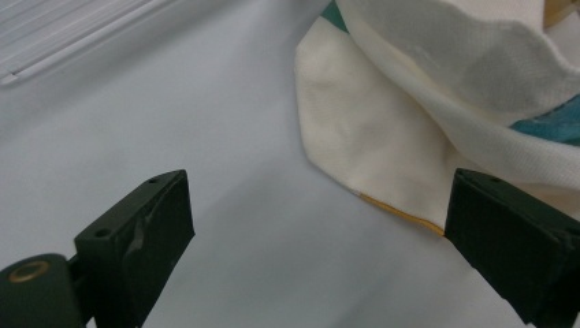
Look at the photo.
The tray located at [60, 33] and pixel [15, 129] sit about 50 millimetres from each other.
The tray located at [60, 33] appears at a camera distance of 142 millimetres.
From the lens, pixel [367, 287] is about 149 millimetres away.
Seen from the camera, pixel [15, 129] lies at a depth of 138 millimetres.
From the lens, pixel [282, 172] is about 148 millimetres away.
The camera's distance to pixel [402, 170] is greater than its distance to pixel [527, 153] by 52 millimetres.
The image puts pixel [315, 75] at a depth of 141 millimetres.
